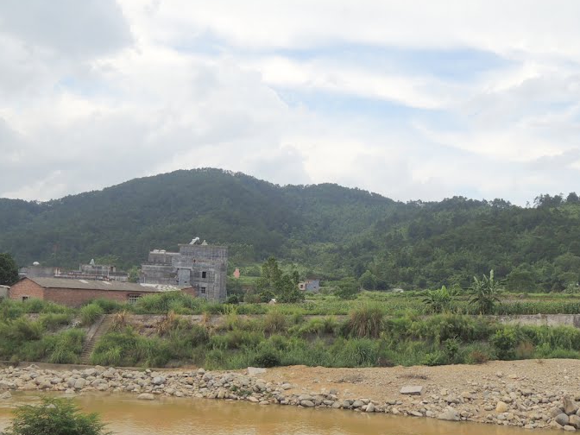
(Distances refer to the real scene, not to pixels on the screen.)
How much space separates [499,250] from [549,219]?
10.9 m

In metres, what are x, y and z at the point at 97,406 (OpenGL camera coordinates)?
(-6.72, -6.61, -19.51)

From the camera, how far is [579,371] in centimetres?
1939

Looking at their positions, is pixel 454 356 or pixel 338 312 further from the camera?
pixel 338 312

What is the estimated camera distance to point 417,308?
94.5 ft

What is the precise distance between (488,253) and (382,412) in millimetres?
45399

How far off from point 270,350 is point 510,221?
52239 millimetres

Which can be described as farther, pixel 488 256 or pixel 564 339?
pixel 488 256

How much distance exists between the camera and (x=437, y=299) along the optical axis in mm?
28366

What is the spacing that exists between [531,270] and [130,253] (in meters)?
50.3

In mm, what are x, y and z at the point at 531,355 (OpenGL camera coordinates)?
(9979, -5703, -22425)

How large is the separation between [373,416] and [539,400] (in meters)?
5.50

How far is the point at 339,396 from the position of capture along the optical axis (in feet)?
65.1

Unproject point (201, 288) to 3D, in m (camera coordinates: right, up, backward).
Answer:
(-7.27, -5.94, -46.35)

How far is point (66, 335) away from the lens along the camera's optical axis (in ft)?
90.9

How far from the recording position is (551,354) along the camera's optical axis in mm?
22085

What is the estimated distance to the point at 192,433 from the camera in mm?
15420

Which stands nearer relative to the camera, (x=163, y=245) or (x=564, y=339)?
(x=564, y=339)

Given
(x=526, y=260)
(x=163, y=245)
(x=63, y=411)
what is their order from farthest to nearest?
(x=163, y=245) > (x=526, y=260) > (x=63, y=411)

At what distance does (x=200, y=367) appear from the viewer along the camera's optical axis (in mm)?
25593

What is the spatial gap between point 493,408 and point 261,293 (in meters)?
27.6

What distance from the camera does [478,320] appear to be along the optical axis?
25499 mm

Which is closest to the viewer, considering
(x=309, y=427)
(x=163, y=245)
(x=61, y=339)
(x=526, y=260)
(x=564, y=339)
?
(x=309, y=427)
